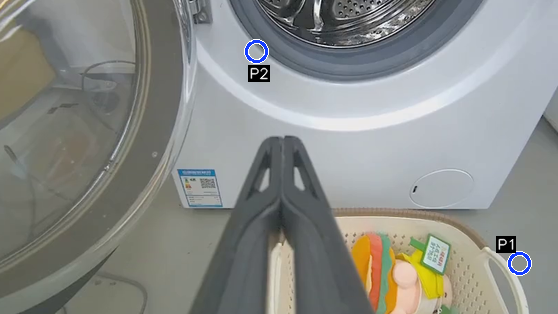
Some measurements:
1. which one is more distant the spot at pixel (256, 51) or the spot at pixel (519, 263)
The spot at pixel (519, 263)
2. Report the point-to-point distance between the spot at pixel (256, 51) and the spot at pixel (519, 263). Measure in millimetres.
Roughly 601mm
